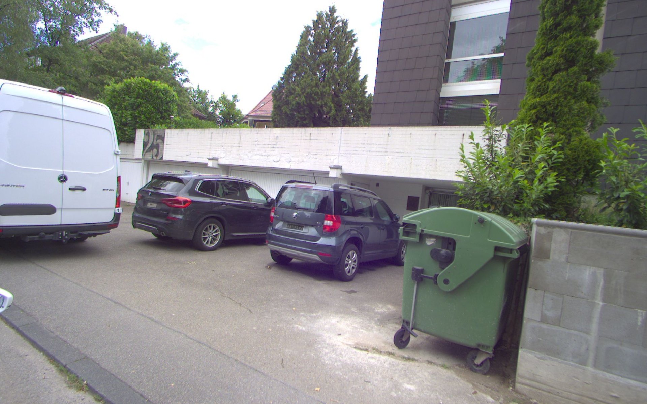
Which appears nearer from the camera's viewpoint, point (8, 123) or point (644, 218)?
point (644, 218)

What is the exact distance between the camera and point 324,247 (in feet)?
18.3

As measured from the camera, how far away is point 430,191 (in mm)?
11313

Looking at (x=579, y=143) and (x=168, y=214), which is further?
(x=168, y=214)

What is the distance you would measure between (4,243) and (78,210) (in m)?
2.06

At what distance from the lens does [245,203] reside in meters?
8.11

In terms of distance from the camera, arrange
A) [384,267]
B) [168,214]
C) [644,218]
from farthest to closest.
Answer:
[384,267], [168,214], [644,218]

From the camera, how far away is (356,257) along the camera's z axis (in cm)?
609

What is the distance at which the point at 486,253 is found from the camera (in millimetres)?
2842

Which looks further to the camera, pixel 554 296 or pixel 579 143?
pixel 579 143

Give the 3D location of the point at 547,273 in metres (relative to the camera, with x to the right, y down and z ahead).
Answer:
(1.82, 0.49, 2.72)

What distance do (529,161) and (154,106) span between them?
52.3ft

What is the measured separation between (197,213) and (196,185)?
1.91 ft

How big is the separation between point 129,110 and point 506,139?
16712mm

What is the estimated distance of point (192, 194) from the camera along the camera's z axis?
6.93 metres

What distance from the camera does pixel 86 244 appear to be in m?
6.66

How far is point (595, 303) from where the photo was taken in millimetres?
2553

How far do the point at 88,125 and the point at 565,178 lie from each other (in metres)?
7.21

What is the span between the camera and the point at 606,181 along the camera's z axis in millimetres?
3911

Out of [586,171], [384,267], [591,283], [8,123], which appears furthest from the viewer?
[384,267]

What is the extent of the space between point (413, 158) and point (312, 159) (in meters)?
3.21

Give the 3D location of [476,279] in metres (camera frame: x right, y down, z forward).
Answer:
(1.33, 0.58, 2.93)

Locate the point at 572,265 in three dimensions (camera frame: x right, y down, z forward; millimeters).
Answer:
(1961, 414, 2640)
